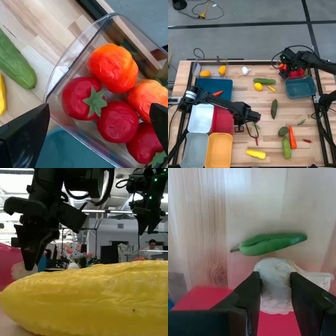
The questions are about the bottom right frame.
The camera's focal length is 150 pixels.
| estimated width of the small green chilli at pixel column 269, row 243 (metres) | 0.015 |
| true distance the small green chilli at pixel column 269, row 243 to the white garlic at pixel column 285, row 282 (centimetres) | 3.3 |
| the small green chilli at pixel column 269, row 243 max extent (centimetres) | 6.2 |
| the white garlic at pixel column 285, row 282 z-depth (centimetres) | 10.3 |
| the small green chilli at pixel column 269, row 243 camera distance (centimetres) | 11.7 |
